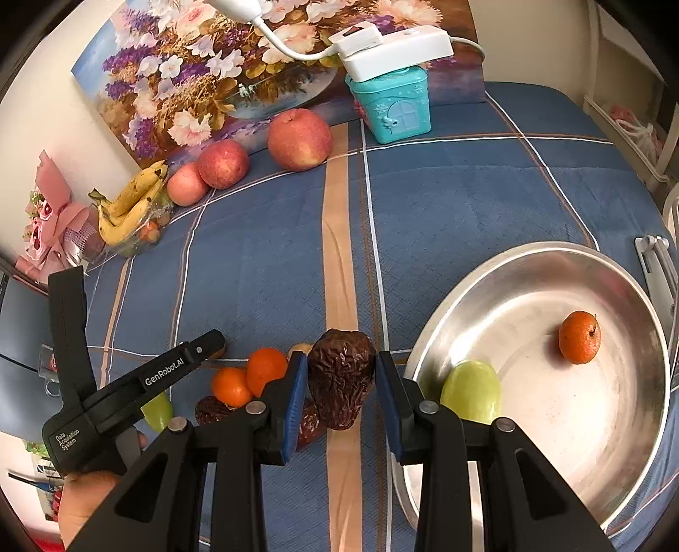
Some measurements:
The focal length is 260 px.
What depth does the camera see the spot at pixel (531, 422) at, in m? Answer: 0.122
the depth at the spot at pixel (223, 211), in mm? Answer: 301
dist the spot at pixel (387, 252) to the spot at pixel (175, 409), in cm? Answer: 26.3
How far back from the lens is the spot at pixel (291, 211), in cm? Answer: 25.2
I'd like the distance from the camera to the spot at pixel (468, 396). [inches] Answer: 4.7
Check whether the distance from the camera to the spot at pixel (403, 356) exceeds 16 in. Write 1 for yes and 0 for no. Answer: 0
